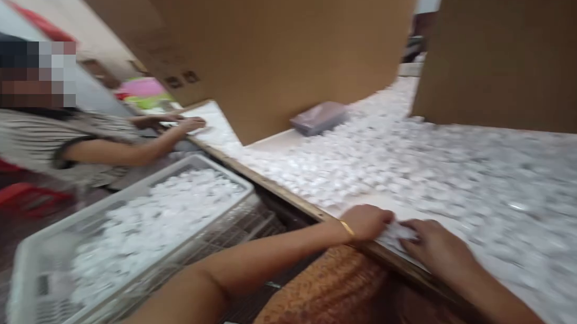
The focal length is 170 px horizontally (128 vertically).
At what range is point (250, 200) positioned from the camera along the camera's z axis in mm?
579

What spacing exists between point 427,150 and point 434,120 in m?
0.17

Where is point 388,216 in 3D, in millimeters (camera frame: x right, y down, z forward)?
(183, 132, 304)

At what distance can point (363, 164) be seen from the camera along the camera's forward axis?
45.9 centimetres

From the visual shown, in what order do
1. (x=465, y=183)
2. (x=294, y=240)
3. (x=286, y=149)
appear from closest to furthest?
(x=294, y=240), (x=465, y=183), (x=286, y=149)

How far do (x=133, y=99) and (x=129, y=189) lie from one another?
1.14 metres

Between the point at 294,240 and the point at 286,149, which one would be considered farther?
the point at 286,149

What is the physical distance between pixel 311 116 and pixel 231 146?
33.8cm

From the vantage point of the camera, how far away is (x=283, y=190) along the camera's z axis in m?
0.43

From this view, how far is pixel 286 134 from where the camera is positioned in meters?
0.65

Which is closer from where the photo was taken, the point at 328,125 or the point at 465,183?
the point at 465,183

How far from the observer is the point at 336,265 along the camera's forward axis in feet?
1.34

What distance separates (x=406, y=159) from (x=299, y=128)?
0.36m

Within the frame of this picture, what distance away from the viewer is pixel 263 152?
23.39 inches

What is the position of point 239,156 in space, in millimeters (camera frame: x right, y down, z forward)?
(-174, -28, 596)

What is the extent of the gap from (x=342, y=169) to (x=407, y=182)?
0.15 metres

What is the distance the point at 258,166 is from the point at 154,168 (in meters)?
0.63

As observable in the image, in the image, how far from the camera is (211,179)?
2.338ft

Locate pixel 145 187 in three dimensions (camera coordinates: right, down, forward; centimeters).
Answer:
(-59.4, 14.2, 68.7)

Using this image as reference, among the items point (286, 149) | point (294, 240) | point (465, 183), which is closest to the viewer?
point (294, 240)

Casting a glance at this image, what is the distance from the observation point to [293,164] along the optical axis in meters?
0.51

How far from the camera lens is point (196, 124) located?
30.18 inches
